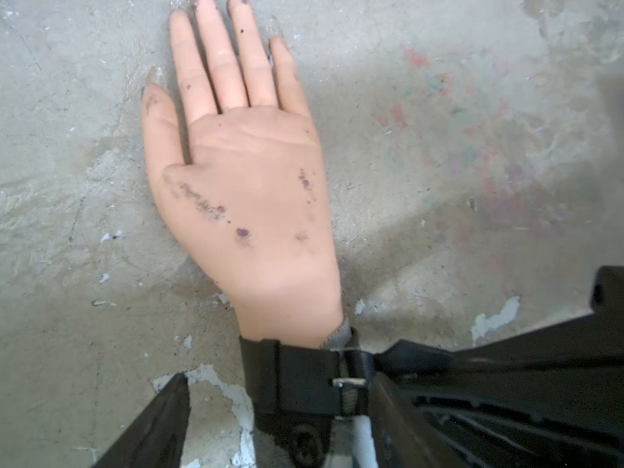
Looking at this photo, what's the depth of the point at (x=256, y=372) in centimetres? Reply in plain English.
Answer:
It's about 10.6 centimeters away.
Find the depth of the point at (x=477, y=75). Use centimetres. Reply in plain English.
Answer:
Maybe 22.1 centimeters.
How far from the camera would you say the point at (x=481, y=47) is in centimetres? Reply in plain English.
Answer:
22.8 centimeters.
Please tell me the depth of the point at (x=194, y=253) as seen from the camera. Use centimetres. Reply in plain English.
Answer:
It's about 11.8 centimeters away.
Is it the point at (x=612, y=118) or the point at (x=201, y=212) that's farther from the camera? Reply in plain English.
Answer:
I think the point at (x=612, y=118).
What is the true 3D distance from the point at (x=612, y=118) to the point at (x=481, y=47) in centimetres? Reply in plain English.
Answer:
Around 11.5 centimeters.
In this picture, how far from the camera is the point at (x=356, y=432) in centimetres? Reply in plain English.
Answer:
Roughly 10.0 centimeters.
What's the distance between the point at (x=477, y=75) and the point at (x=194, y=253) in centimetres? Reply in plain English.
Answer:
It's about 23.4 centimeters.
